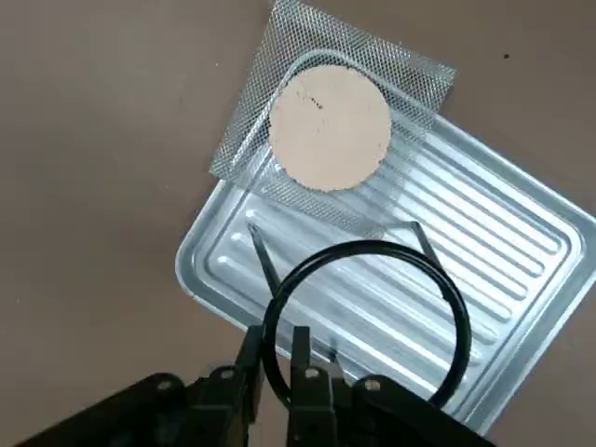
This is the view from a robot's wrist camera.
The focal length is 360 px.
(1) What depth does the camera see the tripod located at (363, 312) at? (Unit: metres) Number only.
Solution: 0.266
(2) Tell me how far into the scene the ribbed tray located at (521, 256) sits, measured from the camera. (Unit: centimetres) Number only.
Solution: 26.0
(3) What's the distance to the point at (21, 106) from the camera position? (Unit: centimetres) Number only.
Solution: 26.2
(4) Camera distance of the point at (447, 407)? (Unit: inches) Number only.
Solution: 10.6
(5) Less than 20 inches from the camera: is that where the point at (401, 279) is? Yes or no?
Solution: yes
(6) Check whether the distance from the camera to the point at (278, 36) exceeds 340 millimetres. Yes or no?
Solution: no
